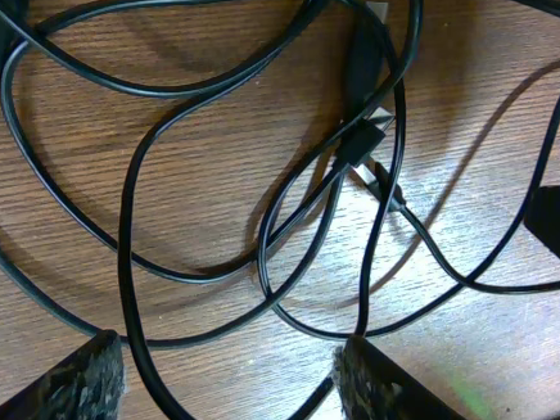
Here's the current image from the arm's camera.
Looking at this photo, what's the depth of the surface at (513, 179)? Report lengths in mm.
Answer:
210 mm
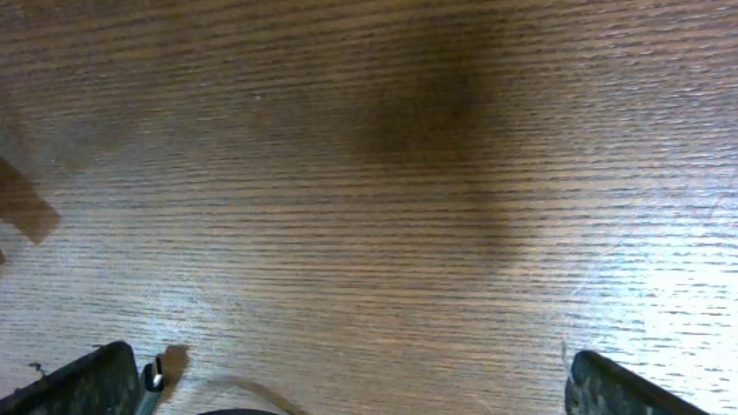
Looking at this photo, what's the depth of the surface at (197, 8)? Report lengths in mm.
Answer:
116 mm
